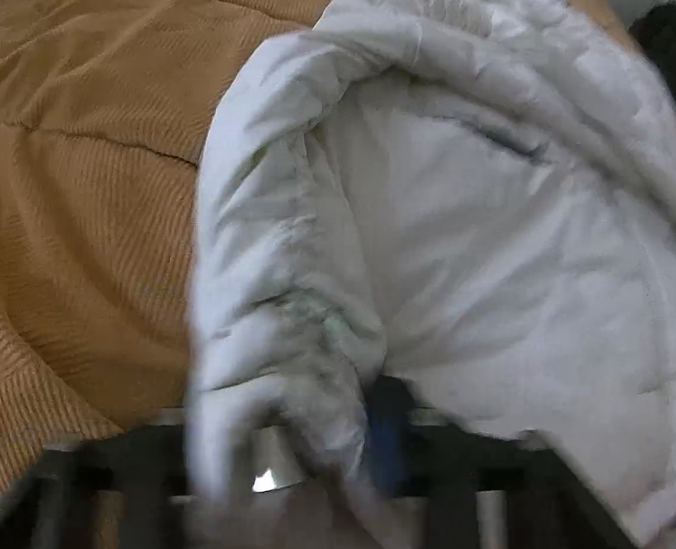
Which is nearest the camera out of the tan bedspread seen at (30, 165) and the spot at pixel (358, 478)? The spot at pixel (358, 478)
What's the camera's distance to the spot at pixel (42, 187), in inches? 4.2 in
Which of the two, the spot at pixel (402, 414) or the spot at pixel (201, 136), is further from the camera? The spot at pixel (201, 136)
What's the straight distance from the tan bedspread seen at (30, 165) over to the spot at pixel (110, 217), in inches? 2.0 in
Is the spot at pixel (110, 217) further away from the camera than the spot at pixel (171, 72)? No
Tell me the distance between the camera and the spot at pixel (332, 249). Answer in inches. 4.0 in
